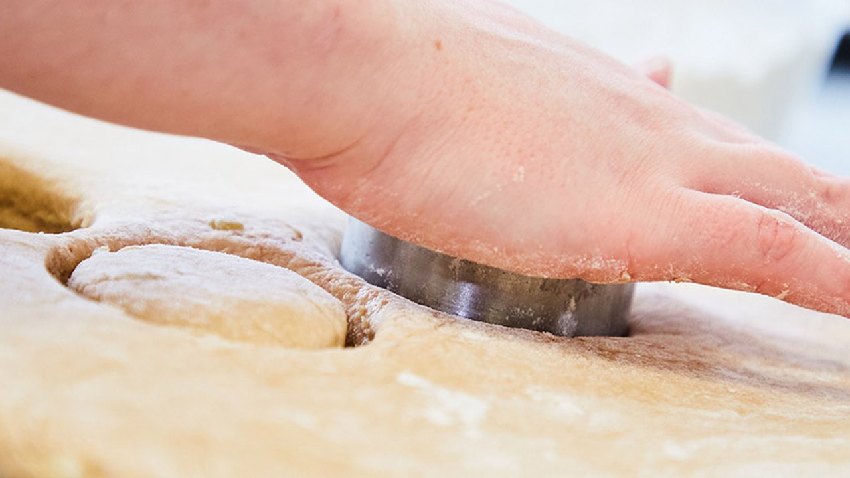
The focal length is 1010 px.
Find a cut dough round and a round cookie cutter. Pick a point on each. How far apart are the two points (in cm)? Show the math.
Cut dough round: at (213, 295), depth ≈ 22.9 cm
Round cookie cutter: at (485, 287), depth ≈ 27.4 cm
Difference in the image plane ≈ 6.4 cm
Depth difference = 27.4 - 22.9 = 4.5 cm
Straight-line distance = sqrt(difference in the image plane^2 + depth difference^2) = sqrt(6.4^2 + 4.5^2) = 7.8 cm
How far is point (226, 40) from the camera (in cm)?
21.9
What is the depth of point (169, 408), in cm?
18.8
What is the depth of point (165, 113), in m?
0.222
